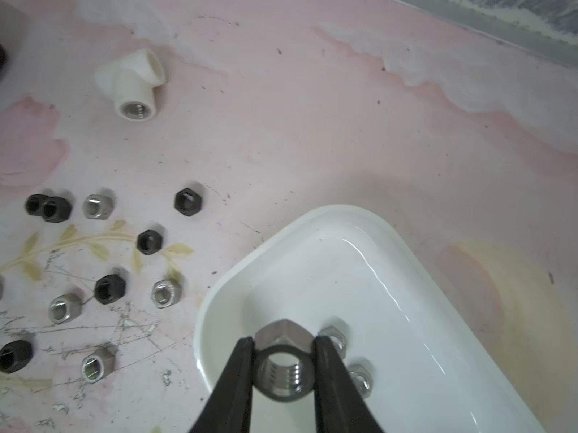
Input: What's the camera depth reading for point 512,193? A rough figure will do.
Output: Around 233 mm.
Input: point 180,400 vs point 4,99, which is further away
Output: Point 4,99 is the farther one.
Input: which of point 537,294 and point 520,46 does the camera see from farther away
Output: Farther: point 520,46
